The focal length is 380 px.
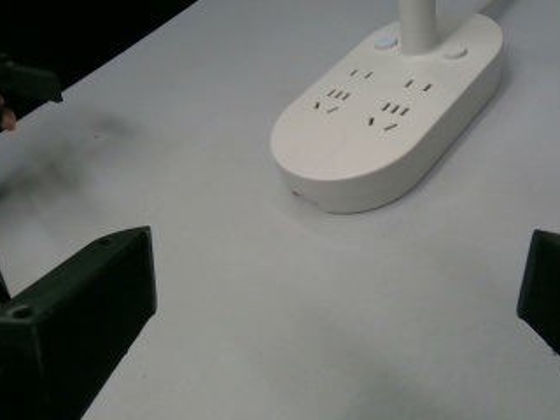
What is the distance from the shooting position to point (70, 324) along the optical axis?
0.07 meters

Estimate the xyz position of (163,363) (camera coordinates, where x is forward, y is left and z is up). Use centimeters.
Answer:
(20.3, 6.1, -8.1)

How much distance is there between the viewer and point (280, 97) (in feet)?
1.08

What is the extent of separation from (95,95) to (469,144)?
17.67 inches

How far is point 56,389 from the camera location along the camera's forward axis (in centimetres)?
6.3

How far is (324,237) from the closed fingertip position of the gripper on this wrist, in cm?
10.6

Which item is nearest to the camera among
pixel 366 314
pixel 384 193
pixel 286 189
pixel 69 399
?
pixel 69 399

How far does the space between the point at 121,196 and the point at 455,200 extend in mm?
254

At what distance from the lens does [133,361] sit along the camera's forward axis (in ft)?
0.69

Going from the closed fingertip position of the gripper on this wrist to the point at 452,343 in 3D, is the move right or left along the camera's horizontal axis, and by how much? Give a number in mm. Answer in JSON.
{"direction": "right", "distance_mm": 59}

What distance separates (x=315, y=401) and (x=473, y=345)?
7.0 cm

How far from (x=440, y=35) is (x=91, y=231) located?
0.29 metres

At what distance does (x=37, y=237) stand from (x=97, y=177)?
69 millimetres

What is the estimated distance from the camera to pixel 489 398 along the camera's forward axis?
0.458 ft

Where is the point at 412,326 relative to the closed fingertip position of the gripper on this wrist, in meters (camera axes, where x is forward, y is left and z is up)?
(0.055, -0.045, -0.046)

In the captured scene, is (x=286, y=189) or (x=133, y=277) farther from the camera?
(x=286, y=189)

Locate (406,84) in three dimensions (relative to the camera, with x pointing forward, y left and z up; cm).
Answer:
(23.0, -7.8, 7.7)

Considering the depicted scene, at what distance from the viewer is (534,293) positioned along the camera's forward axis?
8.4cm

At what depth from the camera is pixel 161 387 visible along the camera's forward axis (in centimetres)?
19.4

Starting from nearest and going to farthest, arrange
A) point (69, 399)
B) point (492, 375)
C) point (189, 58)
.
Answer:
point (69, 399) → point (492, 375) → point (189, 58)

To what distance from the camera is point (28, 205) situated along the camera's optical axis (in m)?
0.37

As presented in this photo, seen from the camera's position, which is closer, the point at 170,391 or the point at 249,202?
the point at 170,391

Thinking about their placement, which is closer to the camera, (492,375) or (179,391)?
(492,375)

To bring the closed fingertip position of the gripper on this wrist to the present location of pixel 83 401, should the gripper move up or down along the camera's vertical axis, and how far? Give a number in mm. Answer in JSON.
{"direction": "down", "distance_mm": 27}

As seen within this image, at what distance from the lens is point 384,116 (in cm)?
21.8

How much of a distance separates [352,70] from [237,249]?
0.474 ft

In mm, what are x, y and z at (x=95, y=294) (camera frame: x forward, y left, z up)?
(72, 34, -16)
